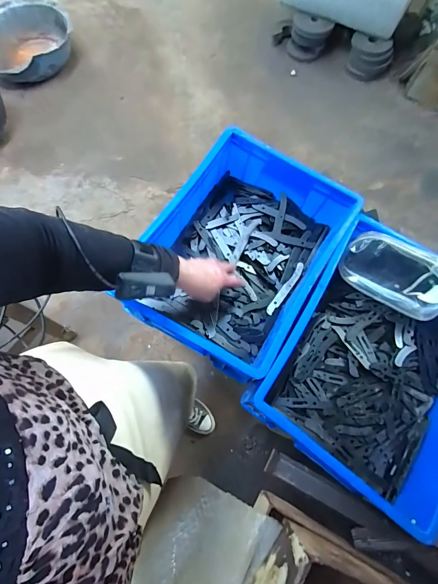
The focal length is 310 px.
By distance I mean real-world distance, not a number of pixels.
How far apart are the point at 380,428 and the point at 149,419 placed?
0.390 metres

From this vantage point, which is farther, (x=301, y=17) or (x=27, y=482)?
(x=301, y=17)

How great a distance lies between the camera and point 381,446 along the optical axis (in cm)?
51.8

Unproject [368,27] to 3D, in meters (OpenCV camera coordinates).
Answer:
(0.750, -1.332, 1.634)

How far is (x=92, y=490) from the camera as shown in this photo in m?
0.185

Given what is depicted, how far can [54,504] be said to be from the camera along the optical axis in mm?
164

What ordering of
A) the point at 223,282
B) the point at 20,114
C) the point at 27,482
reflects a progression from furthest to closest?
the point at 20,114 > the point at 223,282 > the point at 27,482

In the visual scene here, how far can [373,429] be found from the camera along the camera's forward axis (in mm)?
523

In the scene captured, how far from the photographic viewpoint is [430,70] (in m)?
1.583

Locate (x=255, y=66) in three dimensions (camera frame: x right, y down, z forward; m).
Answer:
(0.193, -1.233, 1.749)

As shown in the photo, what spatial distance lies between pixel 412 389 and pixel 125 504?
51.9 centimetres

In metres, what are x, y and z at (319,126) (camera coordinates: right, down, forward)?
(0.526, -0.870, 1.685)

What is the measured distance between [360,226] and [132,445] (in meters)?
0.538

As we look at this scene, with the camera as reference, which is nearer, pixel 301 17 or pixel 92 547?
pixel 92 547

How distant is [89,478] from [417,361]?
0.580 metres

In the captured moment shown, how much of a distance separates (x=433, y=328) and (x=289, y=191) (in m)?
0.388

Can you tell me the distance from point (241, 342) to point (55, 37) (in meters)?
2.069

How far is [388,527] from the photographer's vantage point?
1.484 feet

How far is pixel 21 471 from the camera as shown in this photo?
0.161 m

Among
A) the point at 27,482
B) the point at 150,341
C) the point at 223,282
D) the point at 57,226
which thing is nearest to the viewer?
the point at 27,482

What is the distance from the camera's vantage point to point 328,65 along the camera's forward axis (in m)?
1.746

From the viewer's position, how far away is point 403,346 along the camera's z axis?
570 mm

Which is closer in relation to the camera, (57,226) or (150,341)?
(57,226)
